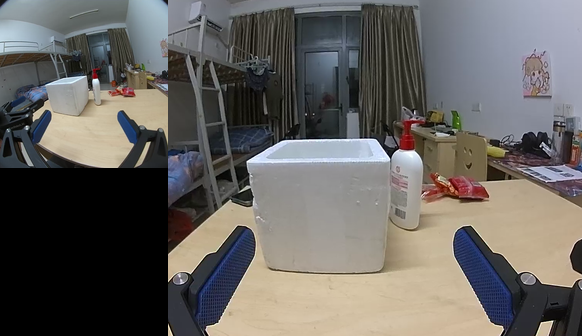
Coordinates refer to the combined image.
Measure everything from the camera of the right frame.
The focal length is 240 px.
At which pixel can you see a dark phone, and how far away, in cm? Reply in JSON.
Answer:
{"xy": [242, 197], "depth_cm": 51.6}

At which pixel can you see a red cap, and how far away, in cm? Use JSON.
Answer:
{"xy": [407, 141], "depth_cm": 41.0}

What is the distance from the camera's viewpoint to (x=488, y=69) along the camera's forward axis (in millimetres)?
1838

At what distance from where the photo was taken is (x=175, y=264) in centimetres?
25.1

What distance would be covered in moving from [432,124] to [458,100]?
508 mm

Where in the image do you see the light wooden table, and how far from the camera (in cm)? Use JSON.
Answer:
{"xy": [352, 314], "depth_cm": 23.0}

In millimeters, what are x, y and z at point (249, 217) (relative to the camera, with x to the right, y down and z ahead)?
(-263, 108, 446)

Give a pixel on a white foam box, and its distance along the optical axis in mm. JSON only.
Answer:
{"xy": [322, 205], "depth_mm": 272}

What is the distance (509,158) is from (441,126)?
1736mm

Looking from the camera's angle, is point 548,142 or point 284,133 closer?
point 548,142

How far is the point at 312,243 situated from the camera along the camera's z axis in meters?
0.285

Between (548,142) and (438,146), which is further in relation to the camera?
(438,146)

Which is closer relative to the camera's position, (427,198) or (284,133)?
(427,198)

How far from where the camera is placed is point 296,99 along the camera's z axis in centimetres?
362.6

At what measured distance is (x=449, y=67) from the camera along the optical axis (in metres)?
2.667

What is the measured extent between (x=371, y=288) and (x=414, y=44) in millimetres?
3969

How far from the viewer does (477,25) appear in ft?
6.085

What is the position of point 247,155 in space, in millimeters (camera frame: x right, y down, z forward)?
(-1561, -140, 2617)

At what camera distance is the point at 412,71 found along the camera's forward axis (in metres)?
3.613

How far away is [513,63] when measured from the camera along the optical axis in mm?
1467

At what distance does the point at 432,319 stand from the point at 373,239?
125 millimetres
